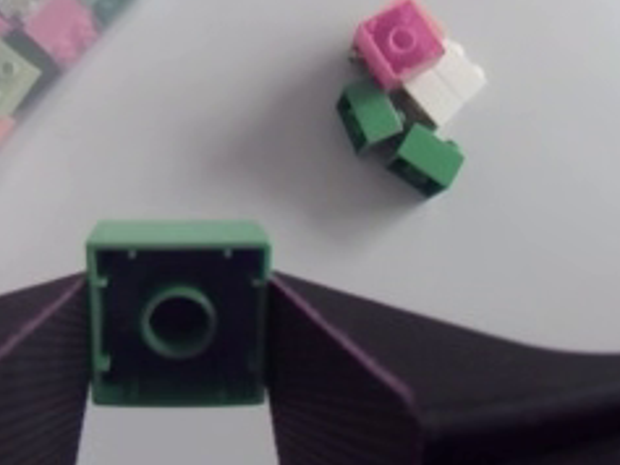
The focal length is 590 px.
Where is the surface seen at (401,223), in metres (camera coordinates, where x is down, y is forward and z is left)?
(-0.004, 0.311, -0.048)

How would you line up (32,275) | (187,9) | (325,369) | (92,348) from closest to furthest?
(325,369)
(92,348)
(32,275)
(187,9)

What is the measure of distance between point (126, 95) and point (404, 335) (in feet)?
0.886

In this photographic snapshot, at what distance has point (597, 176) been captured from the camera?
12.90 inches

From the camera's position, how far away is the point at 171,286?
3.79 inches

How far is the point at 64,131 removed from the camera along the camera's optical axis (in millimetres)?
297

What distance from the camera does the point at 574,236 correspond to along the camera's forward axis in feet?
1.056

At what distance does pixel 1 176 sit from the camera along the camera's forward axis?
0.951 feet

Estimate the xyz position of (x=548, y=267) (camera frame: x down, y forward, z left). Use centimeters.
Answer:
(2.4, 31.8, -13.5)

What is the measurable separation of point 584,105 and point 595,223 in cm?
7.0

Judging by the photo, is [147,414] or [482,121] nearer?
[147,414]

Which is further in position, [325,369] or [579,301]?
[579,301]

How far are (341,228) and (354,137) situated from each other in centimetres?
4.7

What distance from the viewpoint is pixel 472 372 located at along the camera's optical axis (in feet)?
0.191

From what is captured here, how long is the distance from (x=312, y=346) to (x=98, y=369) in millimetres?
42

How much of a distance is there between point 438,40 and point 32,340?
24.6 cm

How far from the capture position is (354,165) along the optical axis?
1.023 ft

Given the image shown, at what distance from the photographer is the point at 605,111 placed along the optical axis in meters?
0.333

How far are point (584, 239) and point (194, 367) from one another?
0.941 feet

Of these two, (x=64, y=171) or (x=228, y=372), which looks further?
(x=64, y=171)

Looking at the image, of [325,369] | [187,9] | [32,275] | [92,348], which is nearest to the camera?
[325,369]

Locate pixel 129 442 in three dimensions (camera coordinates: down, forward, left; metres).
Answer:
(0.112, 0.284, 0.087)

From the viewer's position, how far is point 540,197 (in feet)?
1.057
